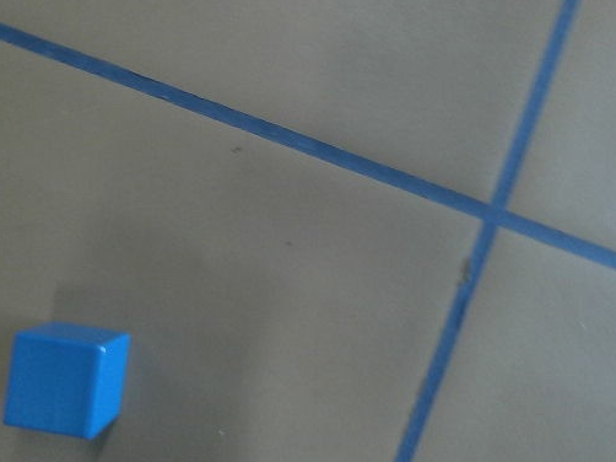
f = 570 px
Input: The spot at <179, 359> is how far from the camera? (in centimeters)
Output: 31.4 centimeters
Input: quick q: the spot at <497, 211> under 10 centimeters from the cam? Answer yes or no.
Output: No
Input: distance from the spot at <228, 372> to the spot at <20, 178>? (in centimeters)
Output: 16.4 centimeters
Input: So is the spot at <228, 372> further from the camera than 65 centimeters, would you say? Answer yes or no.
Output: No
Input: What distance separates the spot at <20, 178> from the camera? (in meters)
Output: 0.322 meters
